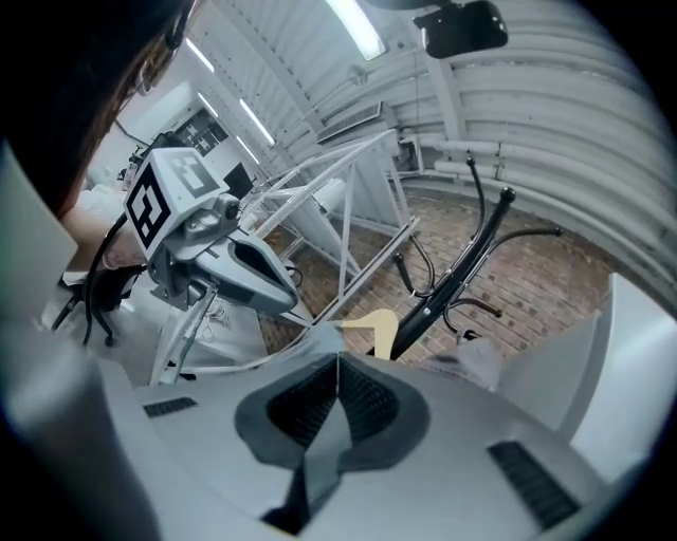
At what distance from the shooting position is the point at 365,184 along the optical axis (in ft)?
3.037

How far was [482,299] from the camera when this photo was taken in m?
0.624

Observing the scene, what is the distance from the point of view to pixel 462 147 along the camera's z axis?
0.739 meters

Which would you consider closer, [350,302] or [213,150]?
[350,302]

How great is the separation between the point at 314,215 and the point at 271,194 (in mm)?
586

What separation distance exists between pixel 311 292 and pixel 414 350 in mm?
817

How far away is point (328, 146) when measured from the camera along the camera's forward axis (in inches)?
73.68

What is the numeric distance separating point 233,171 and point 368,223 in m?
2.616

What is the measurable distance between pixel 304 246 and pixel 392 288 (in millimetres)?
1090

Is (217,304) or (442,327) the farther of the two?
(217,304)

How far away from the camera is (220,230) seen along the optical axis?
0.464 feet

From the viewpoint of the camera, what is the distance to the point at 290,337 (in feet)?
3.446

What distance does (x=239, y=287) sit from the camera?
0.123m

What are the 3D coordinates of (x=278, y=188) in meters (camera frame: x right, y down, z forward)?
(-0.533, -0.716, 1.263)

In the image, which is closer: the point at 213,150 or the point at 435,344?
the point at 435,344

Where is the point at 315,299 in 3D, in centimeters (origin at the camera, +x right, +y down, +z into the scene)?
(-17.5, 21.6, 115.3)

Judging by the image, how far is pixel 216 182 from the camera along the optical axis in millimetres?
135

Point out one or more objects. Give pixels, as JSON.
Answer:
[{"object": "hanger", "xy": [376, 327]}]
